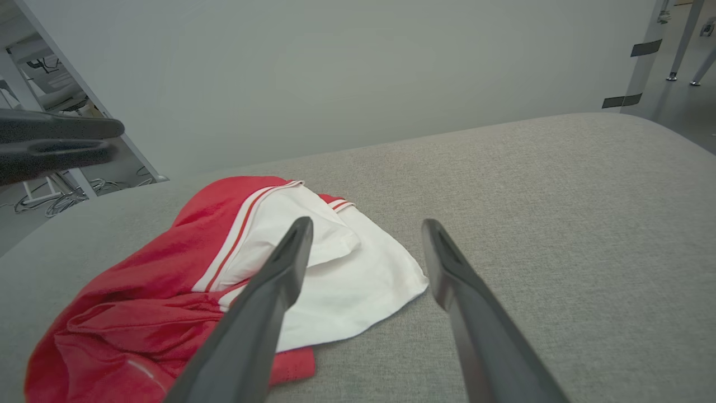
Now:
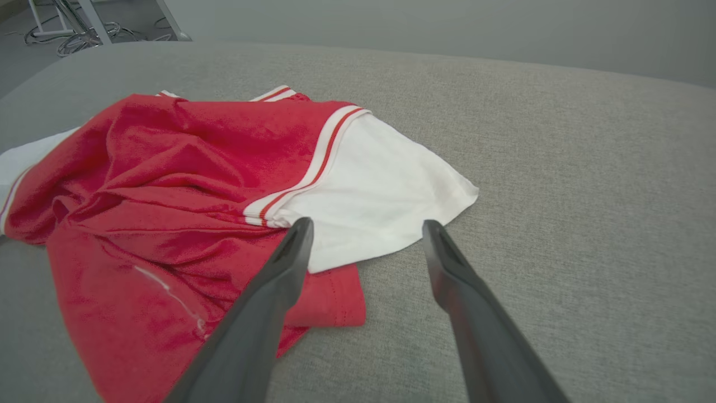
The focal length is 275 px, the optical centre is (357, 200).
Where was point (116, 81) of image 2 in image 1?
[100, 226]
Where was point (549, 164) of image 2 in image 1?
[449, 204]
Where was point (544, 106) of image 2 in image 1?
[441, 163]
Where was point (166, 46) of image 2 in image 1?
[145, 189]
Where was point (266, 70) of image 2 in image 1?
hidden
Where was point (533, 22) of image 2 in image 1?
[433, 105]
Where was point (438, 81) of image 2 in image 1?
[360, 166]
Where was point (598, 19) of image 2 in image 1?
[479, 91]
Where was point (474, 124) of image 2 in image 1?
[389, 190]
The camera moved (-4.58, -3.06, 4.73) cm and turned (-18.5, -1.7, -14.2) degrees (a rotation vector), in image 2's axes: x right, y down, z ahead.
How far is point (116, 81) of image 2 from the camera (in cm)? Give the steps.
Match in image 1: (100, 226)
Lens distortion: too large to triangulate
Estimated depth ≈ 35.0 cm
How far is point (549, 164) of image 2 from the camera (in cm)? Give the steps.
Match in image 1: (449, 204)
Lens distortion: small
With the camera's turn undone = (449, 204) rotated by (18.5, 1.7, 14.2) degrees = (469, 138)
Parallax in x = 469 − 549 = -80 px
Pixels from centre = 469 − 357 = 112 px
Depth = (focal length × move right − pixels from centre × move ahead) ÷ parallax = (275 × (-4.58) − 112 × 4.73) ÷ (-80) = (-1259.5 − 529.76) ÷ (-80) = -1789.26 ÷ (-80) = 22.4 cm
